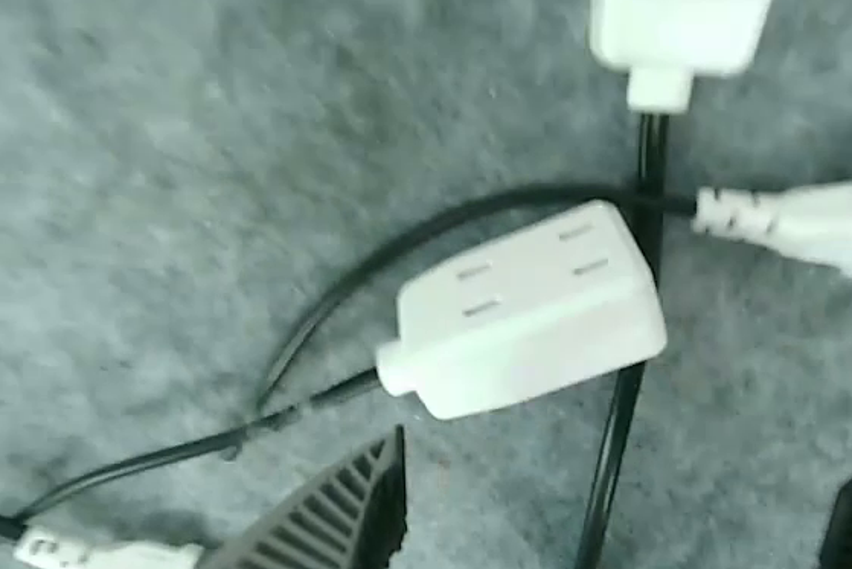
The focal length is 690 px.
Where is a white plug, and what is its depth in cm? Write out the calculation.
Pixel: (549, 307)
Endpoints: (376, 362), (649, 270)
Span in pixels = √((649 − 376)² + (362 − 270)²) = 288 px
True span ≈ 6.0 cm
Depth = focal length × true span / span in pixels = 690 × 6.0 / 288 = 14.4 cm
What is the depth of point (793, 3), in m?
0.134
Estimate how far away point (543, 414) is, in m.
0.166
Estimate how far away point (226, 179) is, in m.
0.146
